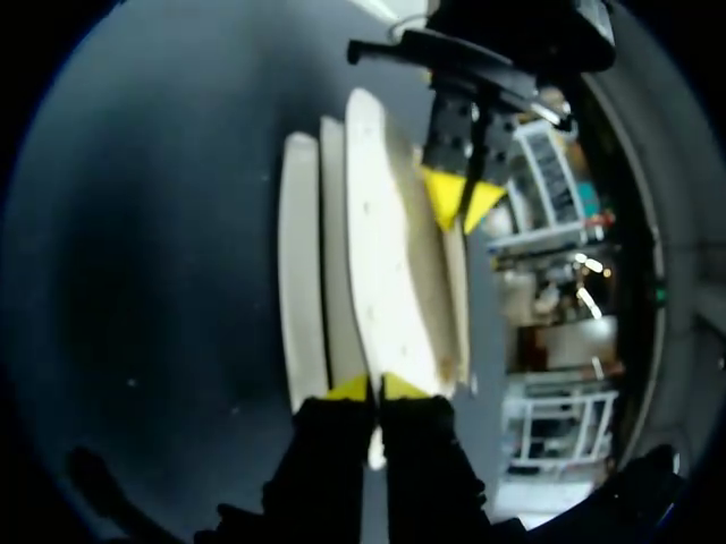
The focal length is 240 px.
How far apart, point to point, are the spot at 539,348 and the spot at 271,425? I need it in centimeters. Round it. Return JSON.
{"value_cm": 454}
So is the spot at 310,107 further from the camera than 36 centimetres, would you say? Return JSON.
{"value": false}
Is the spot at 342,109 or the spot at 271,425 the nearer one? Return JSON.
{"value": "spot at 271,425"}
The spot at 545,449 vs the spot at 269,328: how much deeper into the scene is the first? I need it in centimeters. Round it. Return JSON.
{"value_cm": 220}
What's the z-distance of the spot at 577,329 from the camera? I need it in centimeters. Round it. Return JSON.
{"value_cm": 285}
The spot at 269,328 to the spot at 342,109, how far? I need it in centimeters. Round it. Return JSON.
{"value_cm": 21}
From this vantage point, how far off is the spot at 539,348? I need it in centimeters. Round it. Return JSON.
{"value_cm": 339}
What distance separates the spot at 577,329 from the spot at 310,107? I need it in centimeters. Round it. Return JSON.
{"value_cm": 442}
